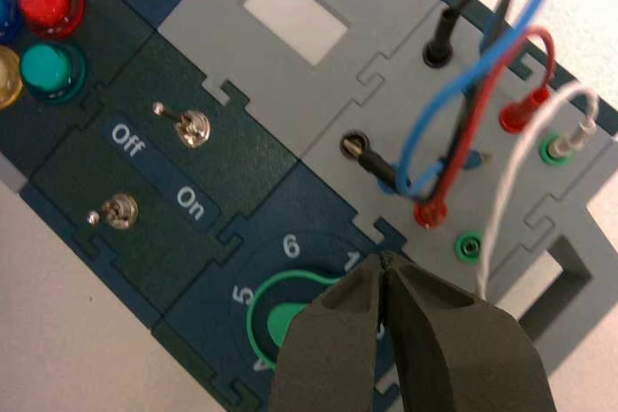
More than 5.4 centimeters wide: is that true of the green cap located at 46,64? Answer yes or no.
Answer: No
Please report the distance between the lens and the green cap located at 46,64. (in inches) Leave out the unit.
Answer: 7.0
